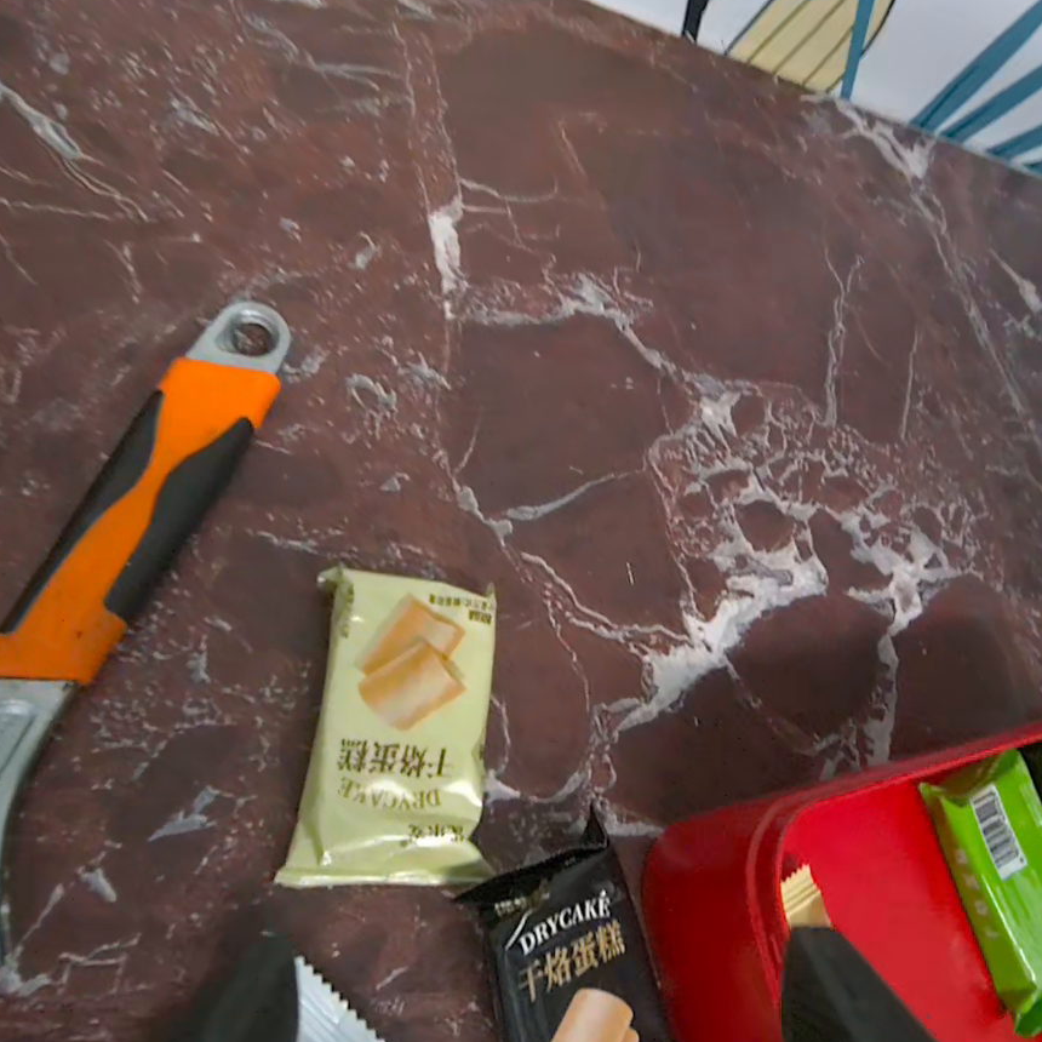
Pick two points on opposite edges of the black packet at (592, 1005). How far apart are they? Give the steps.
Real size ≈ 4.2 cm
Edge pixels: (501, 1034), (656, 986)
Size in pixels = √((656 - 501)² + (1034 - 986)²) = 162 px
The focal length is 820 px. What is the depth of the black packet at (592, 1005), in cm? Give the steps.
Distance from the camera = focal length · real size / size in pixels = 820 · 4.2 / 162 = 21.3 cm
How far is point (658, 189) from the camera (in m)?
0.36
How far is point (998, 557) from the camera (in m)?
0.36
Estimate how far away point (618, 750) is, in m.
0.25
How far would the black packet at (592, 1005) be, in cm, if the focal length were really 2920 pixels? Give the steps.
Distance from the camera = focal length · real size / size in pixels = 2920 · 4.2 / 162 = 75.7 cm
